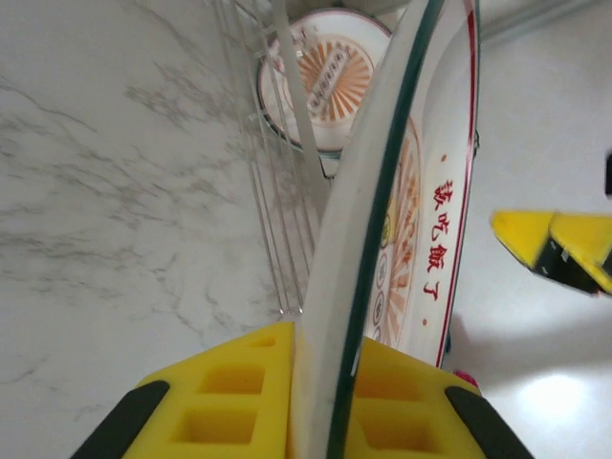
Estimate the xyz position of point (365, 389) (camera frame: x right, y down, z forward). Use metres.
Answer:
(0.011, 0.030, 0.070)

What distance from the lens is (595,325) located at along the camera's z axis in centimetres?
65.9

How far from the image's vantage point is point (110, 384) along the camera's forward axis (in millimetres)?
236

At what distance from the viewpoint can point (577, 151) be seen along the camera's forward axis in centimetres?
65.8

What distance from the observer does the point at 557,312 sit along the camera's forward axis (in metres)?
0.69

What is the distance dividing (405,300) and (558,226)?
0.15 m

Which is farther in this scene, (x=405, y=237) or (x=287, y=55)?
(x=287, y=55)

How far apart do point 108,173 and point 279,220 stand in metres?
0.22

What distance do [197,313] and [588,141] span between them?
714mm

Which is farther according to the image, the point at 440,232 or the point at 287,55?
the point at 287,55

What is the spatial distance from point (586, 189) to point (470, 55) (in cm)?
66.9

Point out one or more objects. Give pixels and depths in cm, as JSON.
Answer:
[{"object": "dish rack", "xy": [278, 144], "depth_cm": 49.7}, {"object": "round plate", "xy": [383, 191], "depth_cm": 5.6}]

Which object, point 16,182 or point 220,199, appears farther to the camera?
point 220,199

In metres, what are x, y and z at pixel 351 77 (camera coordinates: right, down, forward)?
(0.056, -0.181, 0.450)

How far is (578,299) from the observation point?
0.67m

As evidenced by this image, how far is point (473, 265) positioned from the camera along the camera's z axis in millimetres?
749

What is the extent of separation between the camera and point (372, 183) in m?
0.06

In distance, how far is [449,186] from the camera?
0.628ft
